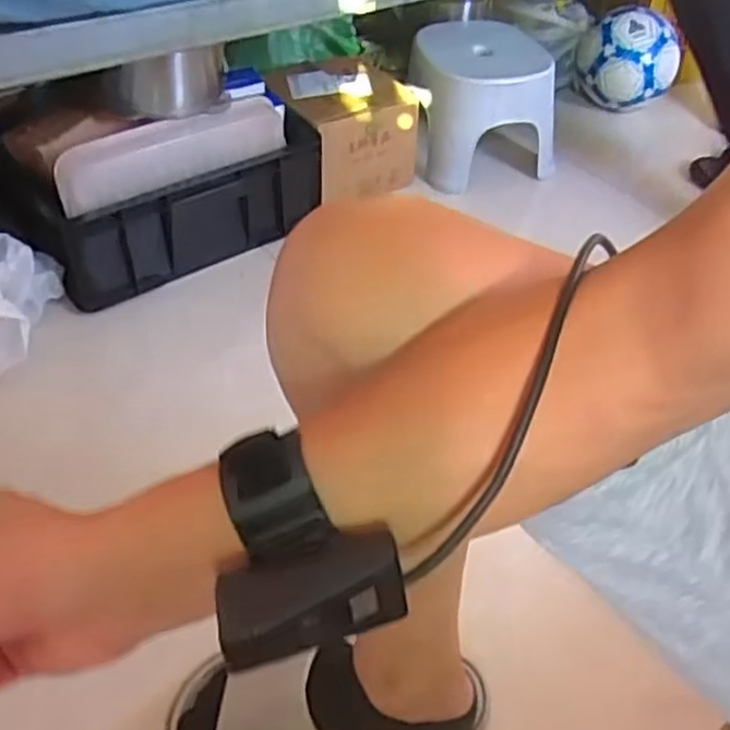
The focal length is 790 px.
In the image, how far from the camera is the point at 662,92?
1.508 metres

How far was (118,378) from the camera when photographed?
104.6 centimetres

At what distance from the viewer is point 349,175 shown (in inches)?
50.94

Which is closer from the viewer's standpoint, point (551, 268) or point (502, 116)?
point (551, 268)

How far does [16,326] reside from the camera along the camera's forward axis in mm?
988

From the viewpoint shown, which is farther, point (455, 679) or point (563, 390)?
point (455, 679)

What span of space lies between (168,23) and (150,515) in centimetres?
61.1

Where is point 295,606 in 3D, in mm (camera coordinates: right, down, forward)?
(-25, 88, 306)

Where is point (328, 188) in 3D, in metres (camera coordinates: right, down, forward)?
(-0.057, -0.291, 1.280)

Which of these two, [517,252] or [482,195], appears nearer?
[517,252]

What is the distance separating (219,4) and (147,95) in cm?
25.5

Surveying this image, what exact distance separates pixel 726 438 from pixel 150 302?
2.971 ft

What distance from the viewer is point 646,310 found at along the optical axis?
0.317 metres

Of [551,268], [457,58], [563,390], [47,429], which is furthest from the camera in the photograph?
[457,58]

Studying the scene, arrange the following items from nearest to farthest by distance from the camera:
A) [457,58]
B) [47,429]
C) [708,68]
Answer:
[47,429]
[708,68]
[457,58]

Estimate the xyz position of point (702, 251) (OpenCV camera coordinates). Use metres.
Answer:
(0.132, -0.044, 0.297)

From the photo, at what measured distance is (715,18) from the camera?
1.183m

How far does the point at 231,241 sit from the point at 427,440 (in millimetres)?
924

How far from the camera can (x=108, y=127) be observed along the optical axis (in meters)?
1.056

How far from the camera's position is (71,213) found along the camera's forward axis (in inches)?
40.11

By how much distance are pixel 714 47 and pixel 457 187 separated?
47.7 centimetres

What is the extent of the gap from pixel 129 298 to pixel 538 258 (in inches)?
33.47

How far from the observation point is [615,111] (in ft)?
5.089
